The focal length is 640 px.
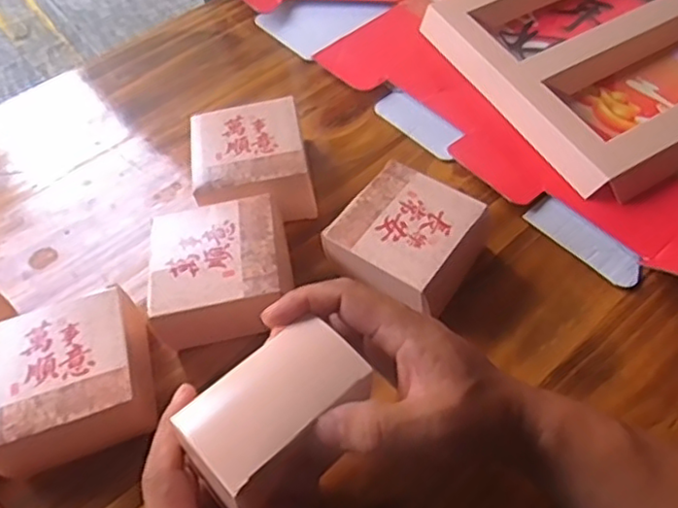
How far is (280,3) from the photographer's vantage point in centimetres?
68.6

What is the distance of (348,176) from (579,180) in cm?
19.3

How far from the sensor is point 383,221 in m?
0.458

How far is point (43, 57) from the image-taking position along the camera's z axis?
2.030m

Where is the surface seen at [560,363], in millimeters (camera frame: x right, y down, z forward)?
(155, 75, 435)

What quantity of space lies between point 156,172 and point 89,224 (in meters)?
0.068

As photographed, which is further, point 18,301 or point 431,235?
point 18,301

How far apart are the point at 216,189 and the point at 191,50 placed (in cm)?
24.7

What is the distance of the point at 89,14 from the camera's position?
214.6 centimetres

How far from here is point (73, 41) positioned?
2071 mm

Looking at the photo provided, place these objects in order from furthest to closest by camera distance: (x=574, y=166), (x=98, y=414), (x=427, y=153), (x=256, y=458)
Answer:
(x=427, y=153) > (x=574, y=166) > (x=98, y=414) > (x=256, y=458)

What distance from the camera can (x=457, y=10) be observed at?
61.5cm

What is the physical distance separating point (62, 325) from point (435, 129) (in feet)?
1.064

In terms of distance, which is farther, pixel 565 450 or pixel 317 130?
pixel 317 130

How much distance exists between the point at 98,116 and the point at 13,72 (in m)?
1.596

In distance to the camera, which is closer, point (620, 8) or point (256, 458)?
point (256, 458)

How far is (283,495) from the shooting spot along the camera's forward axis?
0.339 metres

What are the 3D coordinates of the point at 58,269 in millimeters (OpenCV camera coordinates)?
(-213, 9, 544)

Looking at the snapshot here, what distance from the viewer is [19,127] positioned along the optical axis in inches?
25.37

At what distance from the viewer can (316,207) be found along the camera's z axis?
534 millimetres

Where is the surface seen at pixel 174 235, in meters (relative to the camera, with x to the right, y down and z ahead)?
(-0.112, -0.015, 0.476)

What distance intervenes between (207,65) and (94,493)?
0.403 meters

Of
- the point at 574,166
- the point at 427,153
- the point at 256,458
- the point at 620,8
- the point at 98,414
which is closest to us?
the point at 256,458
